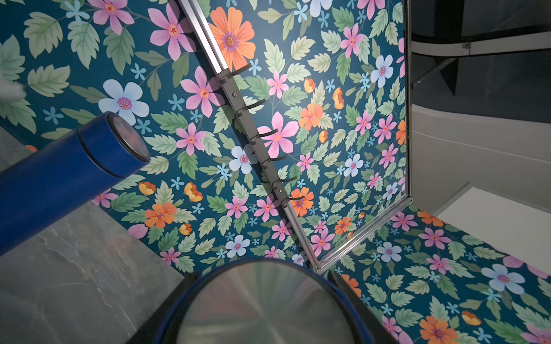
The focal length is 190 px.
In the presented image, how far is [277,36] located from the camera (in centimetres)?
46.7

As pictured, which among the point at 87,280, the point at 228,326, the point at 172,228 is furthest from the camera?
the point at 172,228

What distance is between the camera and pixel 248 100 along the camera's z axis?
501 millimetres

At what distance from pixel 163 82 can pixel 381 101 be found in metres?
0.678

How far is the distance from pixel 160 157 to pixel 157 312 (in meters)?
0.475

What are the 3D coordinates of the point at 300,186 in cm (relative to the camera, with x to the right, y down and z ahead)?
(11.8, 4.5, 67.5)

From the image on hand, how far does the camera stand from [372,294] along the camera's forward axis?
756 mm

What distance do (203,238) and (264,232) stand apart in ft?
0.691

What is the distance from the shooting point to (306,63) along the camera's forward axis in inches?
20.44

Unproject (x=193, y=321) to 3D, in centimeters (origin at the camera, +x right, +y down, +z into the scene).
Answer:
(-2.5, 4.7, 6.5)

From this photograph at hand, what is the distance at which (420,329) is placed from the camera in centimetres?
63.5

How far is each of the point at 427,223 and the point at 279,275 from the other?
1127mm

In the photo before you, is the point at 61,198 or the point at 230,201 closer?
the point at 61,198

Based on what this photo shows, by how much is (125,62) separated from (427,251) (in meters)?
1.174

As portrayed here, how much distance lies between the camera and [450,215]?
0.935m

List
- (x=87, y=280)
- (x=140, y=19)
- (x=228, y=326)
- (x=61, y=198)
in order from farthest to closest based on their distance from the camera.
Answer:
1. (x=140, y=19)
2. (x=87, y=280)
3. (x=61, y=198)
4. (x=228, y=326)

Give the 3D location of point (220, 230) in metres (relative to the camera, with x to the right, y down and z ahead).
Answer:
(-0.148, 0.173, 0.621)

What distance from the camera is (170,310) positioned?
68 millimetres

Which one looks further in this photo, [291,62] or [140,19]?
[291,62]

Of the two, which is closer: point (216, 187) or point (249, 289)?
point (249, 289)

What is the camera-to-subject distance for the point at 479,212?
89.7cm

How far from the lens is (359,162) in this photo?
2.439ft

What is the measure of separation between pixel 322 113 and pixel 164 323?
2.013 feet
